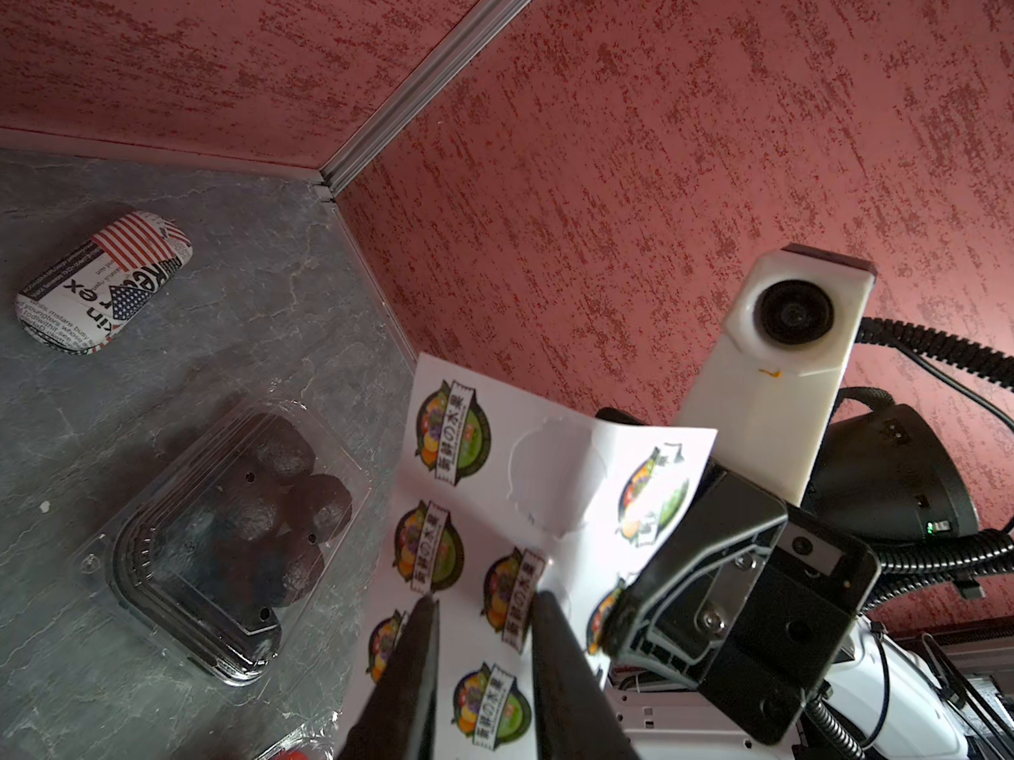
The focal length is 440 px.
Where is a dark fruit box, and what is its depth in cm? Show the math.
Location: (210, 557)
Edges: (169, 467), (305, 610)
Size in the image = sqrt((305 - 169)**2 + (610 - 467)**2) = 197 px
Actual size ~ 14.6 cm
Depth = focal length * actual size / size in the image = 440 * 14.6 / 197 = 32.6 cm
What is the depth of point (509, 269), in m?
0.712
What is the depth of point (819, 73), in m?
0.508
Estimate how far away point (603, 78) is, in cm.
59.1
